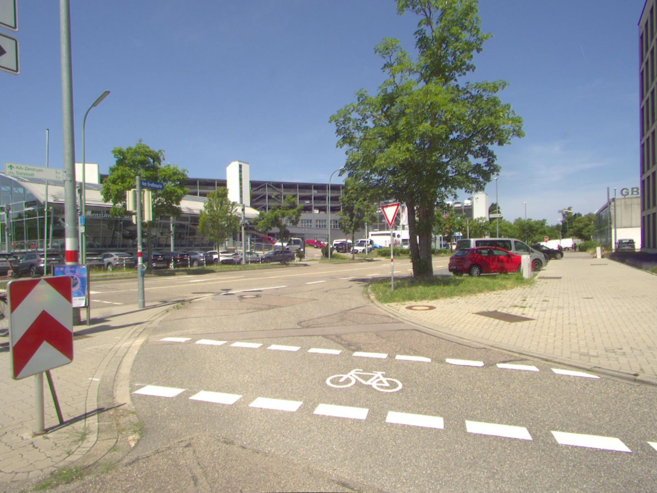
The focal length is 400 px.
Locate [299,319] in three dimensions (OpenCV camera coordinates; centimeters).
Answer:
(-67, 160, 913)

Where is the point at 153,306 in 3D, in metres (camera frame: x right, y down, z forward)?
(-4.95, 1.62, 11.15)

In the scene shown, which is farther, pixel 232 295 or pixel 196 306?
pixel 232 295

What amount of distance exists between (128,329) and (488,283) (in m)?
11.9

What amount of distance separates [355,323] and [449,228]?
6245cm

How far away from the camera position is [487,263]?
1969 centimetres

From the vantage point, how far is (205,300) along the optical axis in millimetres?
12394

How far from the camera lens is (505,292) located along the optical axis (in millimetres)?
13258

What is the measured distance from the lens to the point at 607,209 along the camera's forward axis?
6722 centimetres

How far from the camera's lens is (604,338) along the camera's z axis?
7113 mm

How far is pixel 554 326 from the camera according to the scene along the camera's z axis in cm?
810

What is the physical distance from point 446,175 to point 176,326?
9.74 m

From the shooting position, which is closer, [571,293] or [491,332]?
[491,332]

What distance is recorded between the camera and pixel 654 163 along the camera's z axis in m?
38.1

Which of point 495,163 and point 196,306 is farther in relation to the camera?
point 495,163

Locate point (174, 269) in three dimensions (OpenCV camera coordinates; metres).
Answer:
(-11.44, 1.64, 29.42)

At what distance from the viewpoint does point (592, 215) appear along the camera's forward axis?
78.2 metres

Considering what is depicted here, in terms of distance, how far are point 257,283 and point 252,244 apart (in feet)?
117

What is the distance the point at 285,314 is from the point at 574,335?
19.6 feet

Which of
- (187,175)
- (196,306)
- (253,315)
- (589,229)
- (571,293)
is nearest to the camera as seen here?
(253,315)

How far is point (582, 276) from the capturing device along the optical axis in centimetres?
1864

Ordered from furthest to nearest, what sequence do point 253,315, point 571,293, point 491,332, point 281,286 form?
point 281,286
point 571,293
point 253,315
point 491,332

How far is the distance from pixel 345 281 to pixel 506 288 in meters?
7.92
